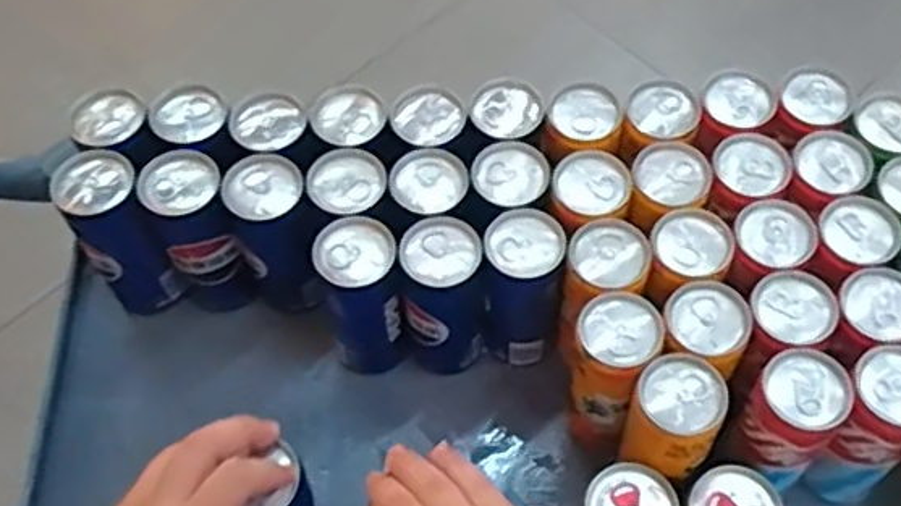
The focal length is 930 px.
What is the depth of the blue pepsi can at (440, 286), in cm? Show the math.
Opposite edges: (439, 216), (442, 374)
Actual size: about 11.4 cm
Size in pixels = sqrt((442 - 439)^2 + (374 - 216)^2) = 158 px
Depth = focal length * actual size / size in pixels = 930 * 11.4 / 158 = 67.1 cm
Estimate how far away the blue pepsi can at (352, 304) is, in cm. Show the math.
Opposite edges: (350, 216), (363, 373)
Actual size: about 11.4 cm
Size in pixels = sqrt((363 - 350)^2 + (373 - 216)^2) = 158 px
Depth = focal length * actual size / size in pixels = 930 * 11.4 / 158 = 67.1 cm
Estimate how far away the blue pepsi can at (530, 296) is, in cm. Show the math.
Opposite edges: (524, 208), (524, 366)
Actual size: about 11.5 cm
Size in pixels = 366 - 208 = 158 px
Depth = focal length * actual size / size in pixels = 930 * 11.5 / 158 = 67.7 cm
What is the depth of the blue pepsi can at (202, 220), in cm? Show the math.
Opposite edges: (163, 153), (240, 307)
Actual size: about 12.8 cm
Size in pixels = sqrt((240 - 163)^2 + (307 - 153)^2) = 172 px
Depth = focal length * actual size / size in pixels = 930 * 12.8 / 172 = 69.2 cm
